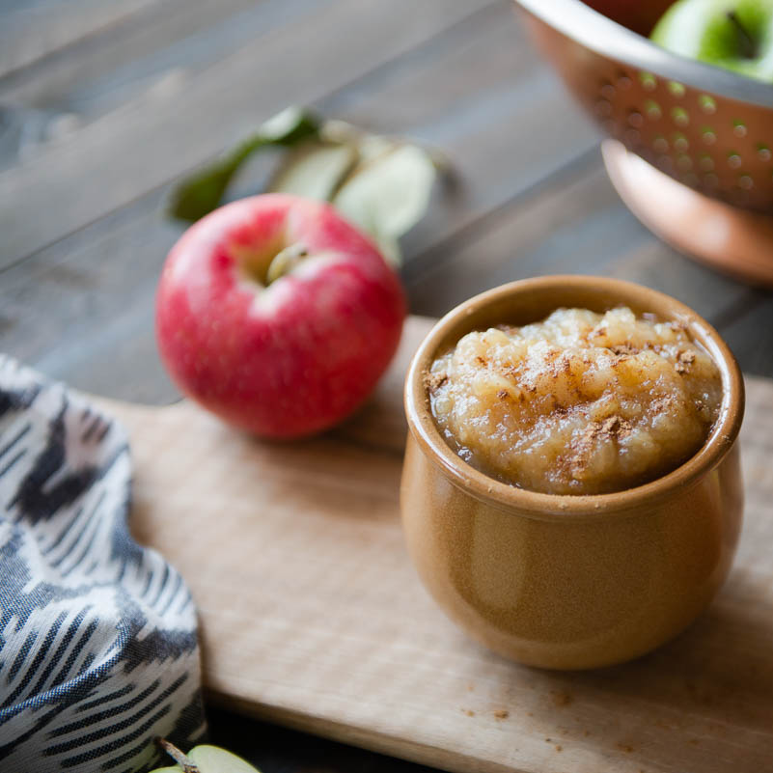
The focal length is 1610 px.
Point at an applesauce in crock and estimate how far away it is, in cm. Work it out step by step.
Pixel: (577, 400)
Edges: (431, 404), (721, 395)
Size in pixels = √((721 - 431)² + (404 - 395)²) = 290 px
Real size ≈ 8.3 cm
Depth = focal length × real size / size in pixels = 1610 × 8.3 / 290 = 46.1 cm
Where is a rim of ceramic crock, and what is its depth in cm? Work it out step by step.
Pixel: (572, 503)
Edges: (405, 410), (741, 402)
Size in pixels = √((741 - 405)² + (410 - 402)²) = 336 px
Real size ≈ 9.6 cm
Depth = focal length × real size / size in pixels = 1610 × 9.6 / 336 = 46.0 cm
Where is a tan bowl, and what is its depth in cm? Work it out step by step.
Pixel: (571, 540)
Edges: (509, 287), (613, 662)
Size in pixels = √((613 - 509)² + (662 - 287)²) = 389 px
Real size ≈ 11.4 cm
Depth = focal length × real size / size in pixels = 1610 × 11.4 / 389 = 47.2 cm
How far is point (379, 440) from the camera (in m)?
0.584
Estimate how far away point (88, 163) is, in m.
0.691
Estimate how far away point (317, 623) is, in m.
0.516
